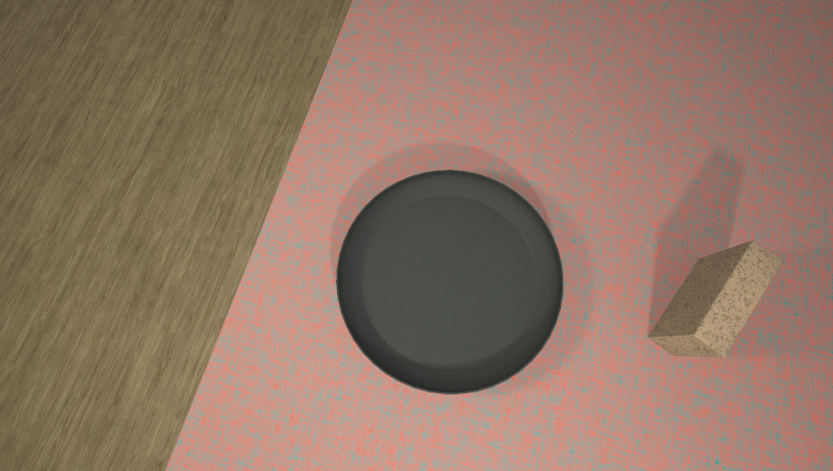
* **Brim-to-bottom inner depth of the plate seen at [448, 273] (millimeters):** 22 mm
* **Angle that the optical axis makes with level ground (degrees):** 74°
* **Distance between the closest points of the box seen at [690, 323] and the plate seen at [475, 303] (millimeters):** 100 mm
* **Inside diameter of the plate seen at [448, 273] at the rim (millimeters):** 234 mm
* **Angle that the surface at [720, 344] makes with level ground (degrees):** 1°
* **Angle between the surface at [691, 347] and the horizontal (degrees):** 90°
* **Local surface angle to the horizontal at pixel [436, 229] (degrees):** 0°
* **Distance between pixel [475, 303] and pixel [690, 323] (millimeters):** 198 mm
